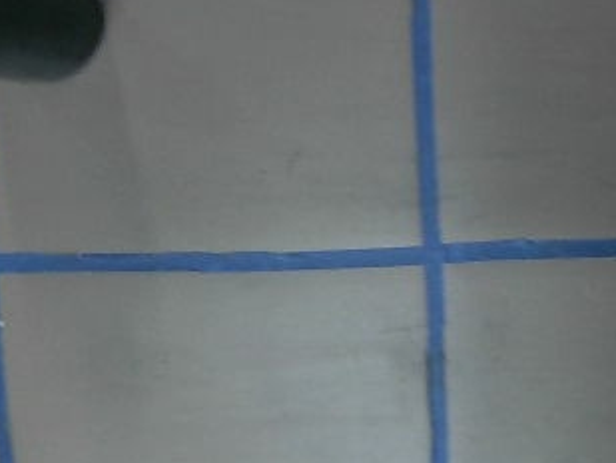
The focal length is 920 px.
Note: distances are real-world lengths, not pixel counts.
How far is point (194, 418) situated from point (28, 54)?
0.665ft

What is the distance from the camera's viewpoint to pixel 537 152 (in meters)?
0.463

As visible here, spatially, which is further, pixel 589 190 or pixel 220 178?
pixel 220 178

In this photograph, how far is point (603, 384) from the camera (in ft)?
1.528

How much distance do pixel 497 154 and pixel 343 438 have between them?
0.564 ft

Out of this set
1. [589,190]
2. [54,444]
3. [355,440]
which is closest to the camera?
[589,190]

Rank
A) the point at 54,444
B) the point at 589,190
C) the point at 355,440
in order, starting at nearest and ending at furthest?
1. the point at 589,190
2. the point at 355,440
3. the point at 54,444

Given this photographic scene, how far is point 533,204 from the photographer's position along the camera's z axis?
46.6cm

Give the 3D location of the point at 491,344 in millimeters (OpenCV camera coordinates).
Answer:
(96, 59, 475)

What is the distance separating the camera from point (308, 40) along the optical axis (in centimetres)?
48.1

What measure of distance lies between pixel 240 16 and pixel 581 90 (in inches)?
7.00

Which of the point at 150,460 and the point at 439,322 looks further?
the point at 150,460

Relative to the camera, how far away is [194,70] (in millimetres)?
494

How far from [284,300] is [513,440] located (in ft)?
0.469

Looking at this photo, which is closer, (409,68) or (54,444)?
(409,68)

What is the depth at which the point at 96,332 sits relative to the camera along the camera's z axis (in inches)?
20.29

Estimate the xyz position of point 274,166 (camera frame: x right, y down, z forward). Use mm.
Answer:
(-17, -34, 490)

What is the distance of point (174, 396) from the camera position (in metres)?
0.510

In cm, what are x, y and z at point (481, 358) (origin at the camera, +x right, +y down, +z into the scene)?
(9.1, 6.7, 47.7)

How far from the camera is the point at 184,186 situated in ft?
1.639

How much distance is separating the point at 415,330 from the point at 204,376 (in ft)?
0.385

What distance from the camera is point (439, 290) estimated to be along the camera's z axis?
47.8 centimetres

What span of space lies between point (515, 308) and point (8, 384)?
10.98 inches
